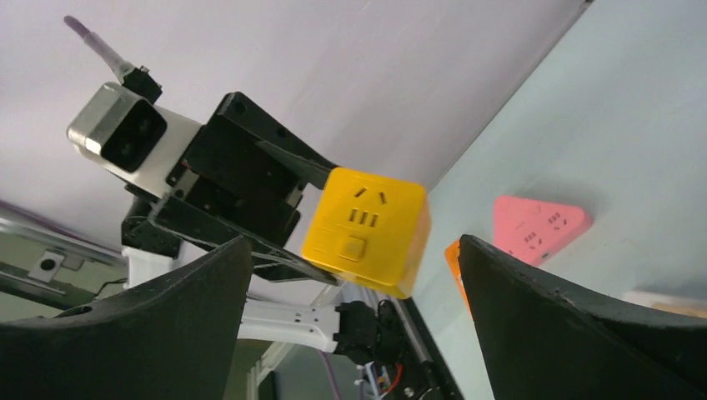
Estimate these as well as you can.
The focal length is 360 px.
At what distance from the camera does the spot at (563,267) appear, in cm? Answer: Roughly 49.3 centimetres.
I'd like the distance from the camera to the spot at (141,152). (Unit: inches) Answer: The depth is 9.0 inches.
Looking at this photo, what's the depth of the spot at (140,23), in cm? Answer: Depth: 58.6 centimetres.
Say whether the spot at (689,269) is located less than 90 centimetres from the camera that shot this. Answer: Yes.
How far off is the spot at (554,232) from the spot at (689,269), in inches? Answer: Straight line: 5.6 inches.
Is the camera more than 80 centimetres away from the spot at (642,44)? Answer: No.
